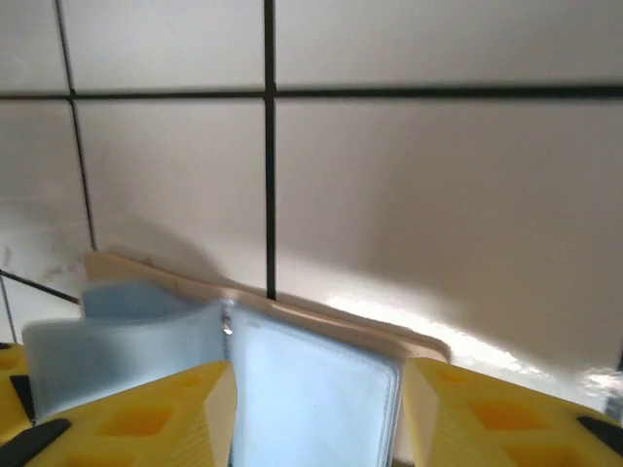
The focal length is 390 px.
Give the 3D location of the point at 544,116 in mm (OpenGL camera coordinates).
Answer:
(52, 27, -84)

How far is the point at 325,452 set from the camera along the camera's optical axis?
0.426ft

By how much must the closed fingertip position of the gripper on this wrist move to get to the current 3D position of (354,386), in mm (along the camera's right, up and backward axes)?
(11, -11, -24)

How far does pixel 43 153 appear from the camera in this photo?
7.05 inches

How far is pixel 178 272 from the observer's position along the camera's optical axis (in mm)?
154

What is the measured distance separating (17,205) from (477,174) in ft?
0.740

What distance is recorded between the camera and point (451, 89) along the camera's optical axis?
92mm

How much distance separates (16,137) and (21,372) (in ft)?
0.390

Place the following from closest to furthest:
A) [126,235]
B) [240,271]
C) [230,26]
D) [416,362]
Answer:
[416,362] < [230,26] < [240,271] < [126,235]

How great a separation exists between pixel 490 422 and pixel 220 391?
0.177 feet

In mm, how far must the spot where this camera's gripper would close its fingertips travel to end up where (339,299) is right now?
33

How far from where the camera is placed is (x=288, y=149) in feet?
0.384

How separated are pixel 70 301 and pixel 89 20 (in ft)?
0.447

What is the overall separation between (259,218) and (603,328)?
0.098 meters

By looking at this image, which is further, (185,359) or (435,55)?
(185,359)

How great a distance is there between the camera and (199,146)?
133 millimetres

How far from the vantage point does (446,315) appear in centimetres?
10.6

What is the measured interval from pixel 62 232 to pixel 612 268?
0.216 metres

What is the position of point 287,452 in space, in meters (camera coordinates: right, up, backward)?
(-0.009, -0.078, -0.139)

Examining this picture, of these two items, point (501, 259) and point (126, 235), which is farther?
point (126, 235)

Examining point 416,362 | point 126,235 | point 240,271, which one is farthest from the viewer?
point 126,235

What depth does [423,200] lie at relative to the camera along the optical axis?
10.1 cm

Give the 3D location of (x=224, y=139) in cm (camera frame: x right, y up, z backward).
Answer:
(-2.9, 3.3, -12.7)

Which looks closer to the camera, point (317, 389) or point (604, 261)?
point (604, 261)

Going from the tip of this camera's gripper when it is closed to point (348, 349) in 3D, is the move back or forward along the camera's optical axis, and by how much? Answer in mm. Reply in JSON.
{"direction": "forward", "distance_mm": 23}

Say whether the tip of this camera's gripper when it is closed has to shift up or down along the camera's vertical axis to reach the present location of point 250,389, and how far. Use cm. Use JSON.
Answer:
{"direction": "down", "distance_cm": 2.1}

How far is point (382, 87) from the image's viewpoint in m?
0.099
